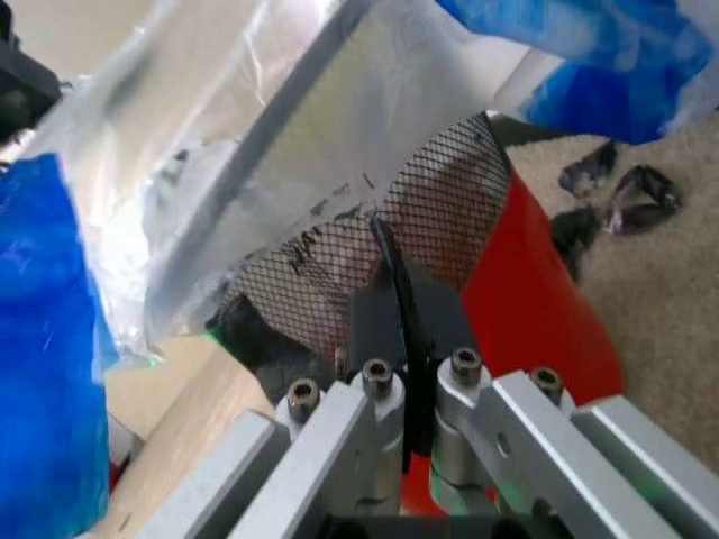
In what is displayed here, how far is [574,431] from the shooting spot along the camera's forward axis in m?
0.067

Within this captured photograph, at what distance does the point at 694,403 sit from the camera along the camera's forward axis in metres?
0.223

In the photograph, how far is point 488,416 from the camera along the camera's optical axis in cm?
8.1

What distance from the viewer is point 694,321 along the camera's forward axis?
0.807 feet

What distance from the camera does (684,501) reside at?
57mm

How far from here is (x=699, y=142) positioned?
316 mm

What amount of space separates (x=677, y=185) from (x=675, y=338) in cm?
12.2

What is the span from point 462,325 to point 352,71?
0.094 meters

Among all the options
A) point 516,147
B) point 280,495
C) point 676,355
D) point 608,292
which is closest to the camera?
point 280,495

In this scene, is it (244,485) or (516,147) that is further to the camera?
(516,147)

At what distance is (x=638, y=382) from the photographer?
255mm

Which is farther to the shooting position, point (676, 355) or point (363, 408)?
point (676, 355)

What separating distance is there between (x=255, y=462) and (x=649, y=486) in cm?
6.9

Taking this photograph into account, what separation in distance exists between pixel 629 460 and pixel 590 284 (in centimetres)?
31.2

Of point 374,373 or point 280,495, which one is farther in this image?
point 374,373

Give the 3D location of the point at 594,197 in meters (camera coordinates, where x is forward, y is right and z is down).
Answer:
(0.385, 0.254, -0.060)

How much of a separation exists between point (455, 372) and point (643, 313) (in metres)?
0.270

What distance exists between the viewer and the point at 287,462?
6.4 cm

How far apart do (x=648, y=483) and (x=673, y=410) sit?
0.228m

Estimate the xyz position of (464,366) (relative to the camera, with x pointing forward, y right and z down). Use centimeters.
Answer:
(8.9, 2.6, 1.7)

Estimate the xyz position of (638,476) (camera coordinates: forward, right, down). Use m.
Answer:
(0.064, 0.050, 0.027)

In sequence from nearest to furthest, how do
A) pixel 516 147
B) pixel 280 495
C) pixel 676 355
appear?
1. pixel 280 495
2. pixel 676 355
3. pixel 516 147

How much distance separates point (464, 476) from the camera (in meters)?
0.093
